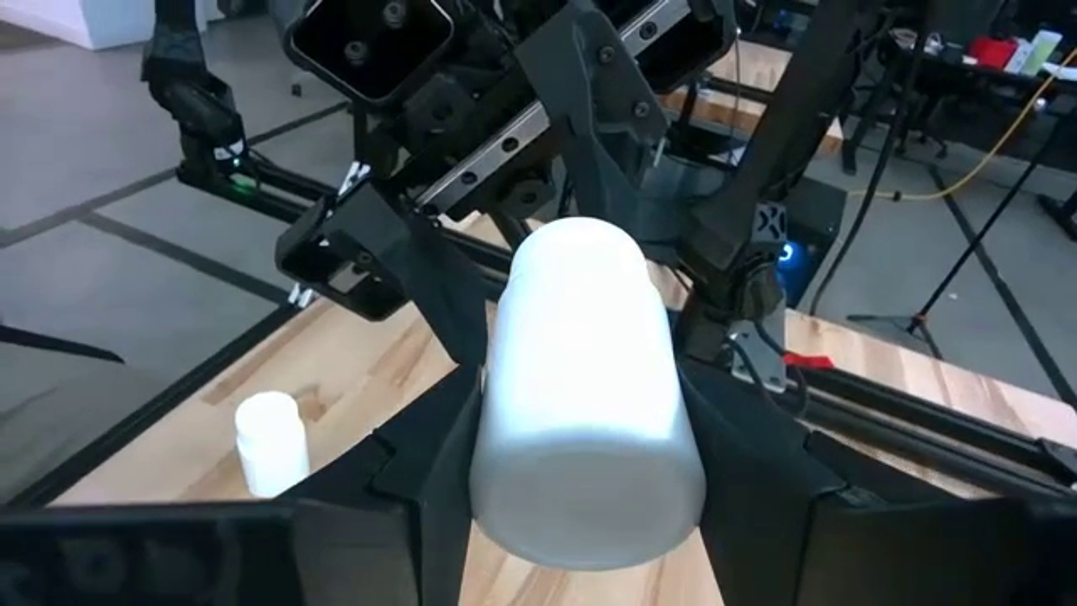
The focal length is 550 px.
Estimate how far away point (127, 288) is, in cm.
180.6
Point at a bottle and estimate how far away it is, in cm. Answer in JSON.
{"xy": [589, 482], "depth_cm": 8.1}
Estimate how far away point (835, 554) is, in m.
0.055
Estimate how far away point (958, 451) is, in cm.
48.9
